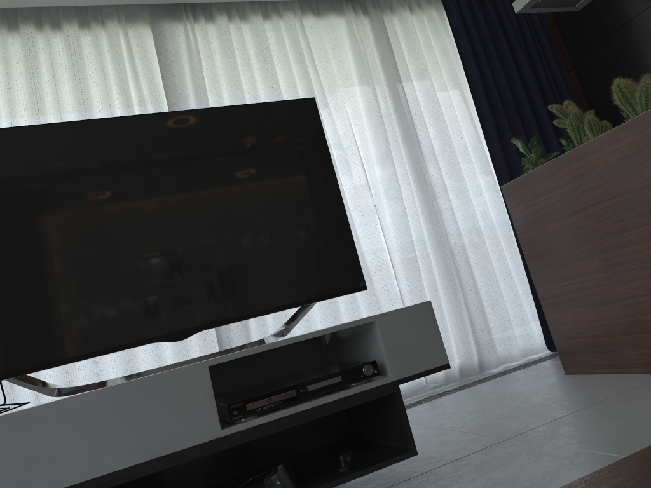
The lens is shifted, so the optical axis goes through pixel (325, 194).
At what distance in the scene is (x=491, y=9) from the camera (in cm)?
420

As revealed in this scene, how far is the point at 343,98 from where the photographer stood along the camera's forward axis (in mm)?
3637

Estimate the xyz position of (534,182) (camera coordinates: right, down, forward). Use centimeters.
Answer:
(100, -5, 269)

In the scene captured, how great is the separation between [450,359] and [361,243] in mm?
862

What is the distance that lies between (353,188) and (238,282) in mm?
1805

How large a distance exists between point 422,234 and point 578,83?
184 cm

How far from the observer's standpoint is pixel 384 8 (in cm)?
399

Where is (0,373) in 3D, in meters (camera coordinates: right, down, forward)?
(-0.84, 0.46, 1.45)

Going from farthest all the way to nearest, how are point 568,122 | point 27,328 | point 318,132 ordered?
point 568,122 → point 318,132 → point 27,328

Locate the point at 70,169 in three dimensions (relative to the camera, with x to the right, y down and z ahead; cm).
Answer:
(-75, -7, 166)

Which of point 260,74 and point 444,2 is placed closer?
point 260,74

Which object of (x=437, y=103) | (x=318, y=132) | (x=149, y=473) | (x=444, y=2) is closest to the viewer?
(x=149, y=473)

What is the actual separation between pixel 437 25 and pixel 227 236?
2.87m

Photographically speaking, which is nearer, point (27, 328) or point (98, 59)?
point (27, 328)

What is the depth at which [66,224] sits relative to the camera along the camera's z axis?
5.29 ft

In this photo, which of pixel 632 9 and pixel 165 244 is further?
pixel 632 9

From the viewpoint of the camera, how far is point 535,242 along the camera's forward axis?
2.74 m

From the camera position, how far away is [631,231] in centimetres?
224

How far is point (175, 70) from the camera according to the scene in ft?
10.8

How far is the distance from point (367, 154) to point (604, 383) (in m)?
1.84

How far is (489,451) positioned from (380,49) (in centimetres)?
277

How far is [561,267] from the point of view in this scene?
2612 mm

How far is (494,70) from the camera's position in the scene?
13.3 feet
